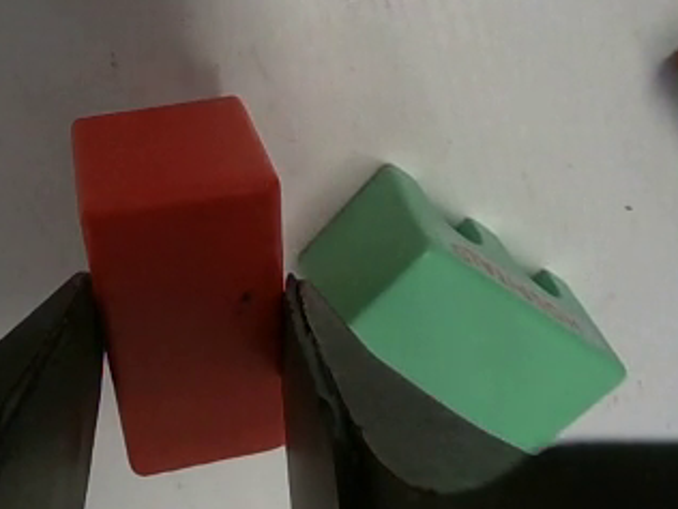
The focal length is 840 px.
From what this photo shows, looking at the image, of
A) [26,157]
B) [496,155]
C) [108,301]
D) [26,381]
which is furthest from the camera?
[496,155]

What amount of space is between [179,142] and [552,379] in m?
0.091

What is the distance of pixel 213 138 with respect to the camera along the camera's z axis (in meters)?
0.133

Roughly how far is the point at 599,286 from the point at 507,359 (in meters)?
0.046

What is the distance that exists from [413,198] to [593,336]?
0.161ft

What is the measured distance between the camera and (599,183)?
7.37 inches

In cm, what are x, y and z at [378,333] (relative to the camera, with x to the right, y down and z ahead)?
(0.7, 1.5, 15.9)

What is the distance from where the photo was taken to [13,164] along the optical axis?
156 mm

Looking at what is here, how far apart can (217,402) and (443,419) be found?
65 millimetres

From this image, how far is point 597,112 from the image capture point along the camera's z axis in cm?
17.7

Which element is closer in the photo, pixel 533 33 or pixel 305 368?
pixel 305 368

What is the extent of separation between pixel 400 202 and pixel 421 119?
0.71 inches

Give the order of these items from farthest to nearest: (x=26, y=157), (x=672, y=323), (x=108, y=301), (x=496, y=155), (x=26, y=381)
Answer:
(x=672, y=323) > (x=496, y=155) > (x=26, y=157) > (x=108, y=301) > (x=26, y=381)

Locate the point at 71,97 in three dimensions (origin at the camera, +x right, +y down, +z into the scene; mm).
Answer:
(-50, -29, 151)

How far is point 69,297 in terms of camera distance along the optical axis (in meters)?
0.125

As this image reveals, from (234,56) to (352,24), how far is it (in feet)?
0.074

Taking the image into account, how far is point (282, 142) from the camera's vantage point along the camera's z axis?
0.166 meters

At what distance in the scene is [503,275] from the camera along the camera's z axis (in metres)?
0.169

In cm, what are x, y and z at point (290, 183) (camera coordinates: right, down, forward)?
(-1.0, -1.5, 17.1)

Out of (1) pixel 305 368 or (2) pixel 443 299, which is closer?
(1) pixel 305 368

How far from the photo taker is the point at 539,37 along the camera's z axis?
164 millimetres

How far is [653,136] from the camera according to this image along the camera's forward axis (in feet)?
0.600

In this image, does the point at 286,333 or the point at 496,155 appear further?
the point at 496,155
